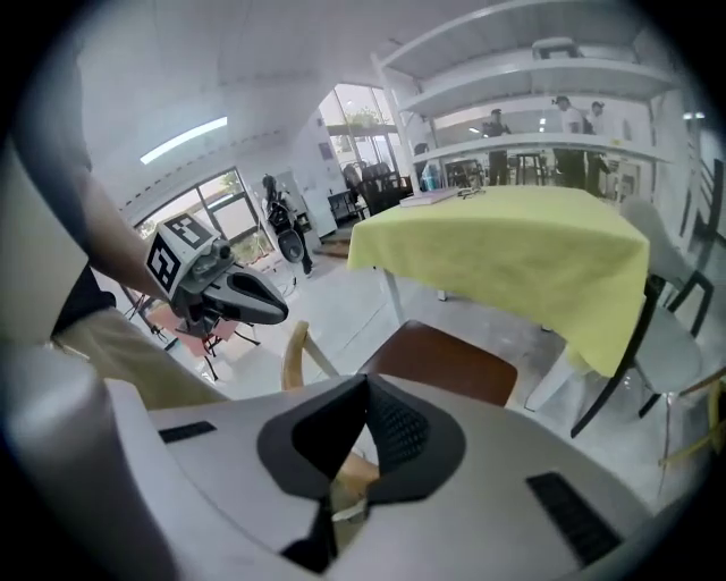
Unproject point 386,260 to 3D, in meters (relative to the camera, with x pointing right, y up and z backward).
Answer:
(0.073, 0.113, -0.615)

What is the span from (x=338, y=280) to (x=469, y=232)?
6.120 ft

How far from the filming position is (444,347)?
462 millimetres

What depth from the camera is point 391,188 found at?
1823 millimetres

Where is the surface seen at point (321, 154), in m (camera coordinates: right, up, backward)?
(-1.095, 3.347, -3.471)

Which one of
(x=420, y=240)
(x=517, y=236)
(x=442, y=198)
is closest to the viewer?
(x=517, y=236)

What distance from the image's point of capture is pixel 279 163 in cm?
298.6

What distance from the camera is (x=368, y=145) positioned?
4.299 meters

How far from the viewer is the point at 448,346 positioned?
458 mm

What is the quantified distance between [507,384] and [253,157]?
466.1cm

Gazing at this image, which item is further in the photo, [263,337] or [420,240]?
[263,337]

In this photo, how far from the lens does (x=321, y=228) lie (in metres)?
3.616

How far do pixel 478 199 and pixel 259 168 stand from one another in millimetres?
4172

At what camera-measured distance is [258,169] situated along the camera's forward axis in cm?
278.0

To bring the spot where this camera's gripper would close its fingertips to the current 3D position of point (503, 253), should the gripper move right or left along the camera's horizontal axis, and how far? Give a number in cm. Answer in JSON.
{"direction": "right", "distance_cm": 30.5}

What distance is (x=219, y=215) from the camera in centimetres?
279.1

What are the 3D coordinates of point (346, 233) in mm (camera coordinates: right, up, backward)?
(-413, 1219, -3454)

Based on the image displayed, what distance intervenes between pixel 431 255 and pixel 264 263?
3.677 m

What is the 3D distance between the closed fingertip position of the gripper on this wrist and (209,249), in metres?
0.229

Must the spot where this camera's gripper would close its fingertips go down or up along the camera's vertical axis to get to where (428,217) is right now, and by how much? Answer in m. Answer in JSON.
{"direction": "up", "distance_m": 0.248}

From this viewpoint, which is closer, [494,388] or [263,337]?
[494,388]

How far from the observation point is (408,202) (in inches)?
24.80

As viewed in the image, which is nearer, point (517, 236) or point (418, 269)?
point (517, 236)

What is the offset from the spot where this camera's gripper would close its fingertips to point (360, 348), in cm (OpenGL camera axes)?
(-3.7, -35.3, -106.5)

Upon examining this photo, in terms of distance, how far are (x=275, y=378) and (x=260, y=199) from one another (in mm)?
3219

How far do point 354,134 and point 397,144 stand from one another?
5.991 feet

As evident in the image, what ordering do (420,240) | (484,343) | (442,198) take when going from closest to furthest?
(420,240) → (442,198) → (484,343)
